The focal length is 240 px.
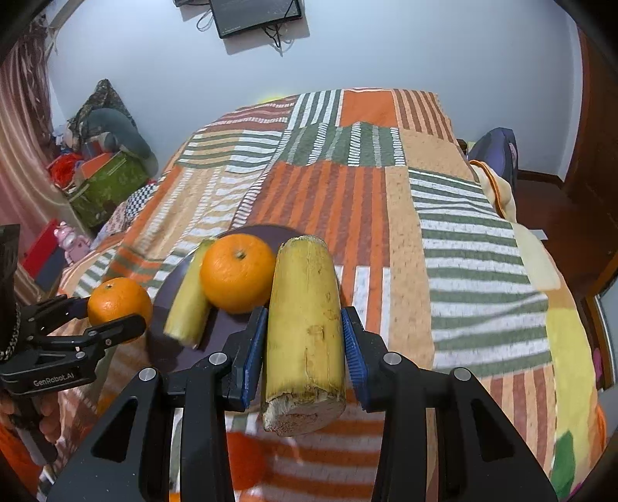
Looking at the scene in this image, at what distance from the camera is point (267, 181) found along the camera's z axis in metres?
0.319

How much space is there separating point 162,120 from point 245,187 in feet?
4.159

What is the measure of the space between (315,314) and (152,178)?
1751mm

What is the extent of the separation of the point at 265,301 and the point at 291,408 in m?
0.114

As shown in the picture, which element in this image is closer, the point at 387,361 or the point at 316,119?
the point at 387,361

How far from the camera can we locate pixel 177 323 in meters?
0.175

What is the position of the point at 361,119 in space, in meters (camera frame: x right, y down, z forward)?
(0.109, -0.253, 0.381)

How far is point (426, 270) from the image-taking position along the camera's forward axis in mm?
190

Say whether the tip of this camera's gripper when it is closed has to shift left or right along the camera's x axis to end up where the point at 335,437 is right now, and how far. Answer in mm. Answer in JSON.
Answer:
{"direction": "right", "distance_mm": 20}

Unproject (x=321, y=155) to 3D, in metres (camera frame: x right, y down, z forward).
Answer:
(0.028, -0.151, 0.336)

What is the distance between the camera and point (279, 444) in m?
0.121

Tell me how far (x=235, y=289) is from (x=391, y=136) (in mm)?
353

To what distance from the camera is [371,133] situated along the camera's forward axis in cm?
35.7

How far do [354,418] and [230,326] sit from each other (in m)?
0.127

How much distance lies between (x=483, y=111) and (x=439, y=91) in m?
0.306

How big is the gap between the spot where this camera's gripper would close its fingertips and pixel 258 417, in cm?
8.1

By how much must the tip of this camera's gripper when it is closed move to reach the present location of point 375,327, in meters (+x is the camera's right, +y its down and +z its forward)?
(0.053, 0.016, 0.038)

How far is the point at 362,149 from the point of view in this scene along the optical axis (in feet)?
1.113

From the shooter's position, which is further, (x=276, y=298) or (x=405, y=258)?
(x=405, y=258)

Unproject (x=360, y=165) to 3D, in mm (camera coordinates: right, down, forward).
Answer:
(84, -131, 320)

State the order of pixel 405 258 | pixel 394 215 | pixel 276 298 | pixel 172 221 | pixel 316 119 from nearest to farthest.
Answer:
1. pixel 276 298
2. pixel 405 258
3. pixel 394 215
4. pixel 172 221
5. pixel 316 119

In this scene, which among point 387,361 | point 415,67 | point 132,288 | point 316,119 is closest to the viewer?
point 387,361

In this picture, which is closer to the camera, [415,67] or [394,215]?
[394,215]

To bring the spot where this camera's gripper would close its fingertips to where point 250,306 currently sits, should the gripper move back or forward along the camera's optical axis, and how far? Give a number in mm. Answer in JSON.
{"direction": "forward", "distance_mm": 49}

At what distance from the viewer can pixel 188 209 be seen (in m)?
0.349

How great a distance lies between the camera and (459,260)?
18.9 cm

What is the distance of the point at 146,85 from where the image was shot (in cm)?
88.5
